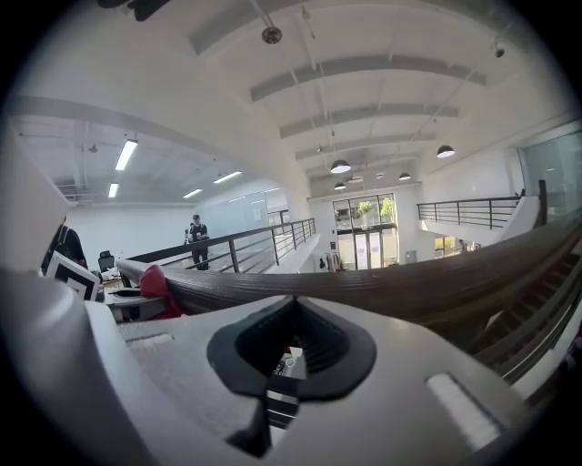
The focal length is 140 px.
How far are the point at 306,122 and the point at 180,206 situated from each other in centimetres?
658.0

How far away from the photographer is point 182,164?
3770 millimetres

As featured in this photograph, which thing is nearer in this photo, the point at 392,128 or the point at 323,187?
the point at 392,128

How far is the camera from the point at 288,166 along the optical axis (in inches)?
162.68

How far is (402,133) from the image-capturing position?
343.9cm

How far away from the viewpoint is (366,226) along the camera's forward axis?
7014 millimetres

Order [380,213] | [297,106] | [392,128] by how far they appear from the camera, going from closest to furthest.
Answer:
[297,106], [392,128], [380,213]

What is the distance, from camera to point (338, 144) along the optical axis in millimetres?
4272

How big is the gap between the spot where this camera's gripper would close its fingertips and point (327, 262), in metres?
7.735

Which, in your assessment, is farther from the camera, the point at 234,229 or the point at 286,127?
the point at 234,229

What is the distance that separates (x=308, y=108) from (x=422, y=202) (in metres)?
7.001

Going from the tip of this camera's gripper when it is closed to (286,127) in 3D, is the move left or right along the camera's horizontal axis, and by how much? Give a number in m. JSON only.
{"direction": "left", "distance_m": 0.242}

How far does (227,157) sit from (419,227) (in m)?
8.466

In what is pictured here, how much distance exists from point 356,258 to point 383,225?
2.400 m

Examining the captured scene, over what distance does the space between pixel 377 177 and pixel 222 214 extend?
7185 millimetres

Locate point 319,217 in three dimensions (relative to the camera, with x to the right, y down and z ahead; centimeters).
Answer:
(134.2, -53.6, 752.9)

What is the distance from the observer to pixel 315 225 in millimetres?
7656

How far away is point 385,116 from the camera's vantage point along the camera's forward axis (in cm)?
260.0

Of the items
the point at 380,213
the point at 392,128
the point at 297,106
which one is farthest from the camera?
the point at 380,213

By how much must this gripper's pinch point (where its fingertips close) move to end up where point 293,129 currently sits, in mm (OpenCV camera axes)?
(-60, -2774, 3259)

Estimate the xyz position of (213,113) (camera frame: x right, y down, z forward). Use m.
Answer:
(-1.088, -1.497, 1.329)

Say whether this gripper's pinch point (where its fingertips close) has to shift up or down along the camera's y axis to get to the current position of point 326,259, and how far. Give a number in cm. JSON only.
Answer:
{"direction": "down", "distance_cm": 180.7}

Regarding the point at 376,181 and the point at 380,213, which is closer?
the point at 376,181

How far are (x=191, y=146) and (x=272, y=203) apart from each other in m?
5.062

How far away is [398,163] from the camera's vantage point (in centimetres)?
529.4

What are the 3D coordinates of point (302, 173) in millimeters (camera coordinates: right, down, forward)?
(303, -2400, 5910)

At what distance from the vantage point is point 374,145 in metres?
3.937
